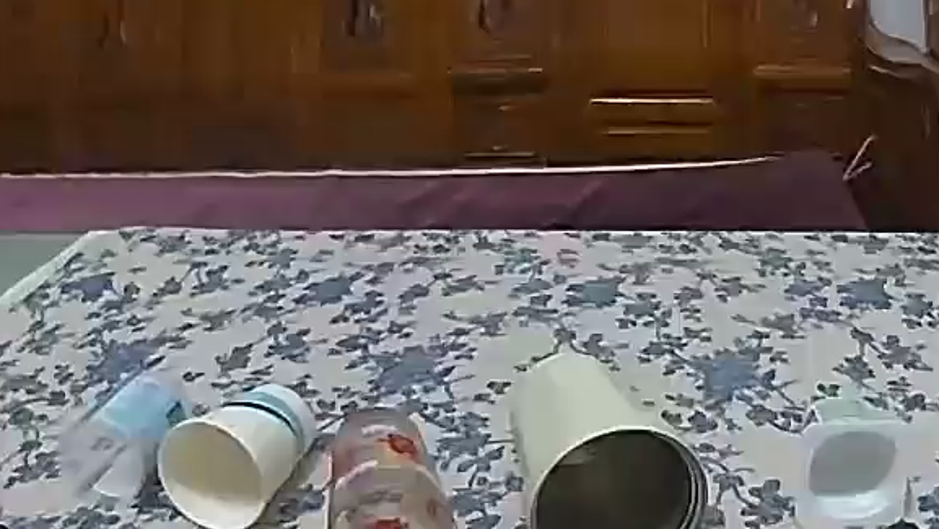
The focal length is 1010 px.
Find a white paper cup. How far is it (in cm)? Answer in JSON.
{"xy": [230, 458], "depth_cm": 54.3}
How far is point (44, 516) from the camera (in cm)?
57.0
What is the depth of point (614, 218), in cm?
132.2
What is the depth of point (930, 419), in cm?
59.9
